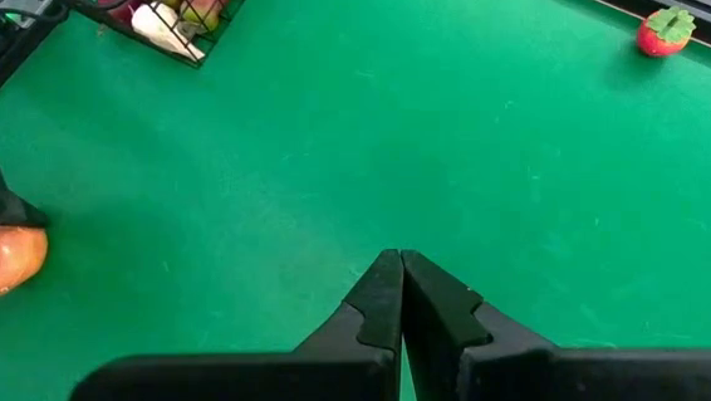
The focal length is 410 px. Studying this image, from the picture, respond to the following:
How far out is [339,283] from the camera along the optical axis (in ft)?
1.082

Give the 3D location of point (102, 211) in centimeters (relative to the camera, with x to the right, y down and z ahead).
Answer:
(-24.8, 1.1, 40.4)

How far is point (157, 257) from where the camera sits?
14.79 inches

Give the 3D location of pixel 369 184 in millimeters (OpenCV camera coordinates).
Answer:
(13, -14, 347)

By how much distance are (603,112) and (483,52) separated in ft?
0.364

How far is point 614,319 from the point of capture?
10.96 inches

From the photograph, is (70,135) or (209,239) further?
(70,135)

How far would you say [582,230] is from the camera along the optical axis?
0.978ft

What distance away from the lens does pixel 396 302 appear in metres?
0.074

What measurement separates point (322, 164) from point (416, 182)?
8.5 centimetres

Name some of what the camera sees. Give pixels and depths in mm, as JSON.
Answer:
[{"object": "small red strawberry", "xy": [665, 32], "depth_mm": 299}]

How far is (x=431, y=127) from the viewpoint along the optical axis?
34.7 centimetres

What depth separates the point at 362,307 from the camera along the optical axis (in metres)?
0.072

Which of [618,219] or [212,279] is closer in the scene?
[618,219]

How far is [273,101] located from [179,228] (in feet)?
0.483

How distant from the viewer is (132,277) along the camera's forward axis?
37.6 cm

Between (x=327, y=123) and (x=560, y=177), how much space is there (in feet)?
0.661

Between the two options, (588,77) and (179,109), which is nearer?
(588,77)
